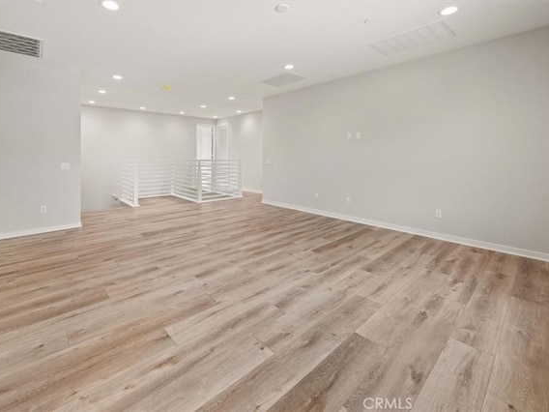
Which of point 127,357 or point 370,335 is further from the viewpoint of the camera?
point 370,335

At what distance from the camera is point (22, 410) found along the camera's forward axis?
1232 mm

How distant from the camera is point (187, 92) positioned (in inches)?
251

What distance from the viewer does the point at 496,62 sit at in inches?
148

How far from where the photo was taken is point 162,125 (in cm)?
953

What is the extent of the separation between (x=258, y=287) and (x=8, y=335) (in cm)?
183

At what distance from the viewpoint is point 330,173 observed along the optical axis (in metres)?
5.87

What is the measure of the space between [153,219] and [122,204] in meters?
3.87

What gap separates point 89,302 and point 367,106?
5086mm

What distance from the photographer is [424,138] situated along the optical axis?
4.45 m

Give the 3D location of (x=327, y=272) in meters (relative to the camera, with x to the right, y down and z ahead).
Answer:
(0.56, 0.71, 2.96)

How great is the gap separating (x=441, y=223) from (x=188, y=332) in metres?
4.06

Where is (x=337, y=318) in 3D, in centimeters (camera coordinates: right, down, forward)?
(48, 86, 211)

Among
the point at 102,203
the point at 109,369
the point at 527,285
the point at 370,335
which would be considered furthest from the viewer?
the point at 102,203

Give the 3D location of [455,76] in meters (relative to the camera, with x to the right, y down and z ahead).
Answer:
(2.62, -1.87, 4.09)

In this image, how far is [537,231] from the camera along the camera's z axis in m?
3.57

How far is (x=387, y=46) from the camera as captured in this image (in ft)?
12.9

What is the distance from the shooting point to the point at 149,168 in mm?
9520

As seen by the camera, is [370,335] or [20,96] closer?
[370,335]

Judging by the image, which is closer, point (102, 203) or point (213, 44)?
point (213, 44)

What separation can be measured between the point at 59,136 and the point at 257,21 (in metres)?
3.69

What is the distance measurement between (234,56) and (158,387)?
4.27m

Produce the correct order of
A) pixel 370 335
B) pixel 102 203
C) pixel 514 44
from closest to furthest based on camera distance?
pixel 370 335 < pixel 514 44 < pixel 102 203
